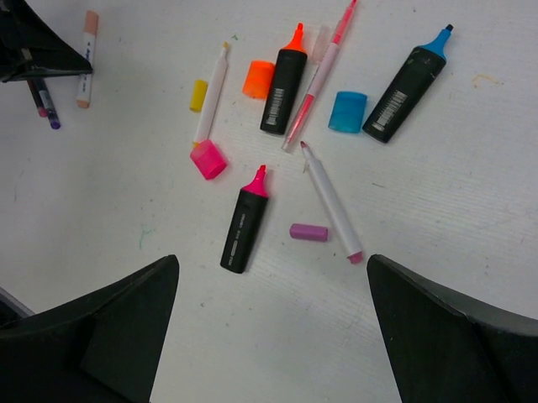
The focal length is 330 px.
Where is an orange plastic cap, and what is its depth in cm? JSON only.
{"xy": [256, 86], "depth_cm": 30.3}
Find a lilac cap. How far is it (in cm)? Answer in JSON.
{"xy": [299, 231], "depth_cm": 27.7}
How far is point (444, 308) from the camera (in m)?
0.084
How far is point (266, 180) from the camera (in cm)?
30.2
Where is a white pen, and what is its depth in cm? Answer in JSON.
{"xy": [348, 237], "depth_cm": 26.7}
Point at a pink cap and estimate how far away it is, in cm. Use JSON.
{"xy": [210, 161], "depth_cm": 31.1}
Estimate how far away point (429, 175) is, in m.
0.252
